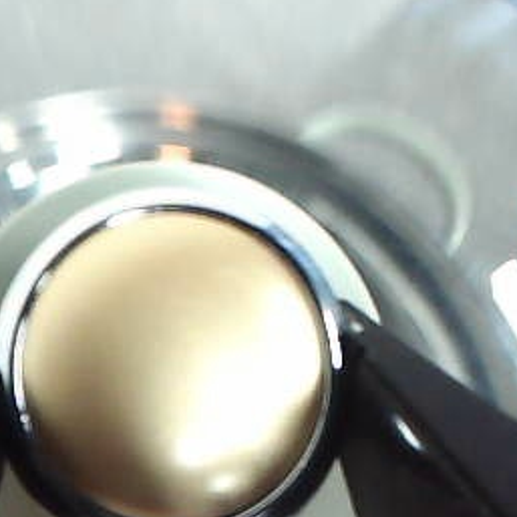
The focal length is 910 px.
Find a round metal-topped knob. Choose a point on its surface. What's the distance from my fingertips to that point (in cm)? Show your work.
Where the fingertips would meet: at (169, 334), depth ≈ 13.3 cm
Round metal-topped knob: at (176, 355), depth ≈ 10.1 cm
Ahead = object depth - fingertip depth = 10.1 - 13.3 = -3.2 cm
Right of the fingertips ≈ 0.1 cm
Down from the fingertips ≈ -0.4 cm
Total distance = √(ahead² + right² + down²) = √((-3.2)² + 0.1² + (-0.4)²) = 3.2 cm
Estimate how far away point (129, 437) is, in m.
0.10
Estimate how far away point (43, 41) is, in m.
0.50
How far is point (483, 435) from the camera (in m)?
0.09
